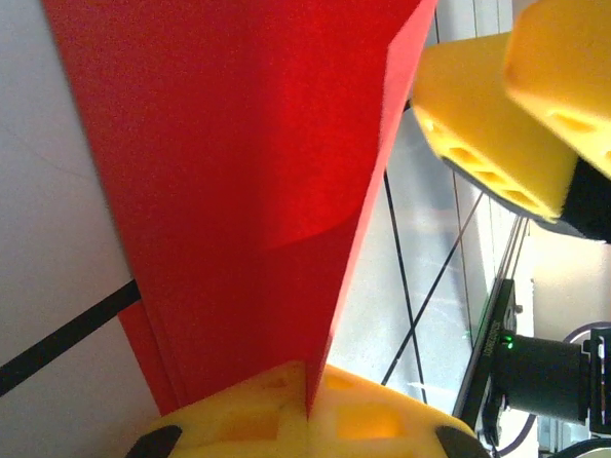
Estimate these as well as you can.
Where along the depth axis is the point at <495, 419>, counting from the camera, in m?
The point at <495, 419> sits about 0.321 m away.
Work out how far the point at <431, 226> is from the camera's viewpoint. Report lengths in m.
That's 0.224 m.
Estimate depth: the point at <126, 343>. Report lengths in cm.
I'd estimate 7.5 cm.
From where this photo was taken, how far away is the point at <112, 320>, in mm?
Looks like 73 mm.
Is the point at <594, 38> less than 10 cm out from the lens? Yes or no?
Yes
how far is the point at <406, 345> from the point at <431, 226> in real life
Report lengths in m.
0.068 m or so.
